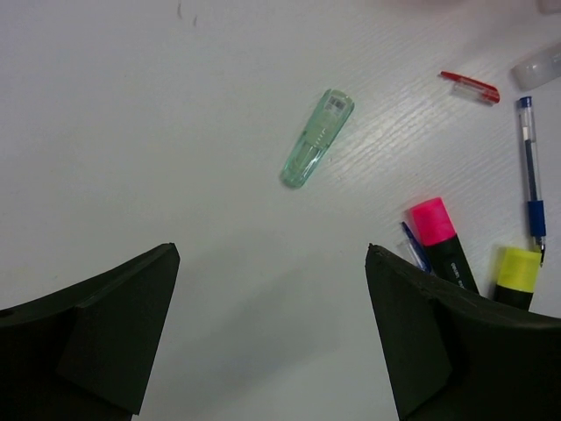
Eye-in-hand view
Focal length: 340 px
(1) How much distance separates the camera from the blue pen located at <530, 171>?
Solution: 27.7 centimetres.
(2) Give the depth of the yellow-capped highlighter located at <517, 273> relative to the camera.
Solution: 26.8 centimetres.
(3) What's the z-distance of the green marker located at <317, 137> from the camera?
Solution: 27.7 centimetres.
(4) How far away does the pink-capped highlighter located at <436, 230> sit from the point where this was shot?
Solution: 27.0 centimetres.
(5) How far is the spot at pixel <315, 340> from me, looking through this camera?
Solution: 29.3 centimetres.
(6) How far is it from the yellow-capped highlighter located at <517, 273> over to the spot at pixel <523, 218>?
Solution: 4.6 centimetres.
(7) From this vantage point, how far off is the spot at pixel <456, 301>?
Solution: 8.3 centimetres.
